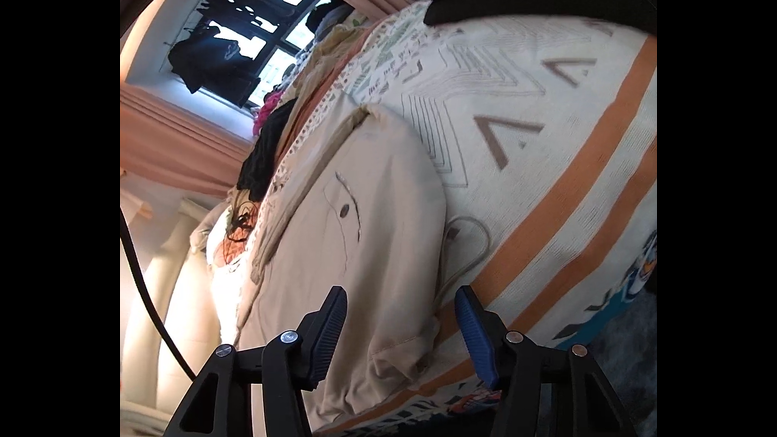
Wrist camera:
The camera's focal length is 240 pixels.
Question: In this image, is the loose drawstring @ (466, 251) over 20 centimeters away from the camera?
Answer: No.

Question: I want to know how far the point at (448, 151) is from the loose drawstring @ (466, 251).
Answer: 6.7 centimeters.

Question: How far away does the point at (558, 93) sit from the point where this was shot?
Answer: 9.8 centimeters.

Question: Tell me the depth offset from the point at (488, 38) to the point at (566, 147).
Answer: -7.7 centimeters.

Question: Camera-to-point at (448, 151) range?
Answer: 14.2 centimeters.

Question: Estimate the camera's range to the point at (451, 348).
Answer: 10.3 centimeters.

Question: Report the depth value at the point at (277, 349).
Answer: 6.6 centimeters.

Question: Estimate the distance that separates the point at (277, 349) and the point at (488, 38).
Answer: 27.9 centimeters.

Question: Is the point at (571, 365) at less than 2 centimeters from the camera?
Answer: No.

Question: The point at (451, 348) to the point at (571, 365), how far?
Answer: 6.4 centimeters.

